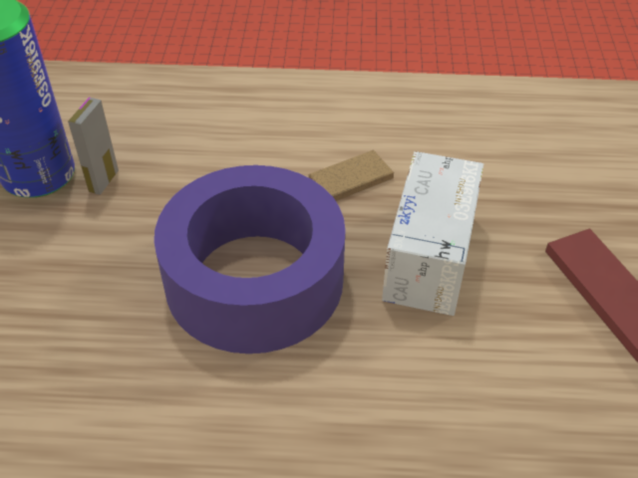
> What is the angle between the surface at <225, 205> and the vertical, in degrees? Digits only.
0
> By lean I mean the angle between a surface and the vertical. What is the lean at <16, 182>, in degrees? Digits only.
0
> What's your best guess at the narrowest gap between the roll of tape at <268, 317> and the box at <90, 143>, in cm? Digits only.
8.0
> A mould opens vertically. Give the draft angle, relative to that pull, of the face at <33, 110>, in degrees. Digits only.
0
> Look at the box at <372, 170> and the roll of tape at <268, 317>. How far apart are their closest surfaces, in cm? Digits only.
2.6
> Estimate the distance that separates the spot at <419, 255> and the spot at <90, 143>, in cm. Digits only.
23.7
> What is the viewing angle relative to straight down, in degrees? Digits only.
42
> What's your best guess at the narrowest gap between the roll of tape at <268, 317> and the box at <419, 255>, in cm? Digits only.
2.6
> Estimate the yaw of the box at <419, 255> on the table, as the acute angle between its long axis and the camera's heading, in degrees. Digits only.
15
